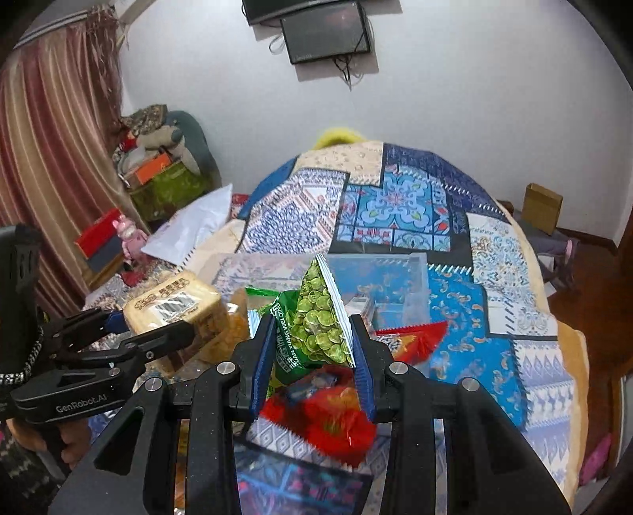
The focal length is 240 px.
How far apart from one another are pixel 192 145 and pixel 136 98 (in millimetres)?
890

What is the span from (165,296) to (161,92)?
6.291 ft

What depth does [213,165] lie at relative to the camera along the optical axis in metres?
1.528

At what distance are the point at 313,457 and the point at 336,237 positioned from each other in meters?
0.323

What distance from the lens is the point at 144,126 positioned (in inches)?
50.13

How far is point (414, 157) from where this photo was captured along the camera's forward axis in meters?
0.462

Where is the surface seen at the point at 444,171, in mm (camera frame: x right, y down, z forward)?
(299, -203, 455)

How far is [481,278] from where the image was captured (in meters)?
0.296

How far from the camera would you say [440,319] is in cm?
24.1

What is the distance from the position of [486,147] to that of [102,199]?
7.780 feet

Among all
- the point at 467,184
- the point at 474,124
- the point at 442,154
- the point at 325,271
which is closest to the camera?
the point at 325,271

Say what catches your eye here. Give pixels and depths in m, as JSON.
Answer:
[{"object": "patchwork quilt", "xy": [396, 198], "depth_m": 0.409}, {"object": "green pea snack bag", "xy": [321, 329], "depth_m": 0.105}, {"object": "red snack bag", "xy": [340, 420], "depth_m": 0.091}]

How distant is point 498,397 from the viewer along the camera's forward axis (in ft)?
0.491

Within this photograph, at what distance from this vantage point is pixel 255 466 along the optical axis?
6.38 inches

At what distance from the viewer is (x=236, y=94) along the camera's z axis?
1.144 m

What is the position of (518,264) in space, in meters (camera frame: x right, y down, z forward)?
(0.338, 0.001, 0.290)

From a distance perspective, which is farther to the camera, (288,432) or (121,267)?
(121,267)

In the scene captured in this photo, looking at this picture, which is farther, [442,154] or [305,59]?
[442,154]
